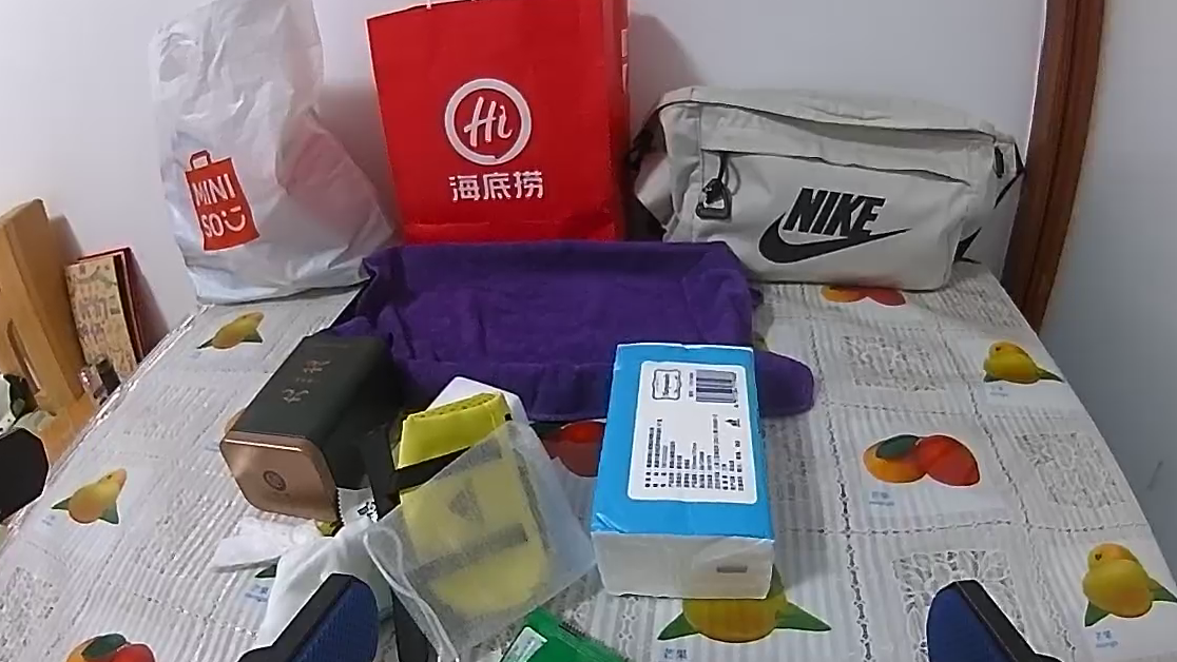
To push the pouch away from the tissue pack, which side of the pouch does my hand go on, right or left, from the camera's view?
right
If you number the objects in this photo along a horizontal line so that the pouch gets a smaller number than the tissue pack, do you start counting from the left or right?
left
